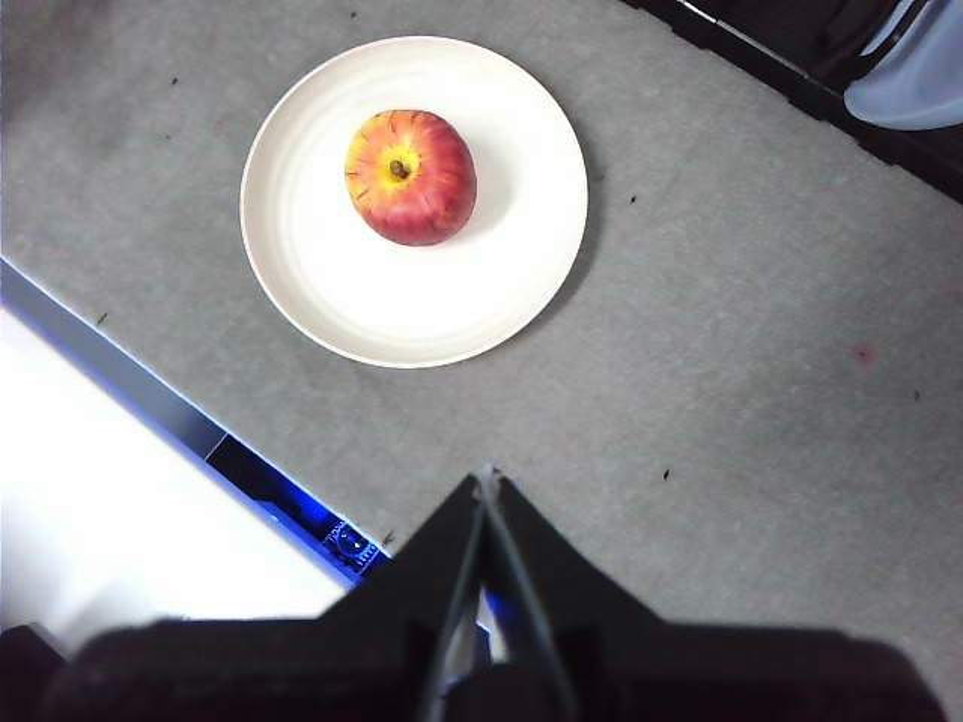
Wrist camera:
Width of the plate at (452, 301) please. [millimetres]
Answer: 200 millimetres
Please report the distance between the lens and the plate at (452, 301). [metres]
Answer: 0.397 metres
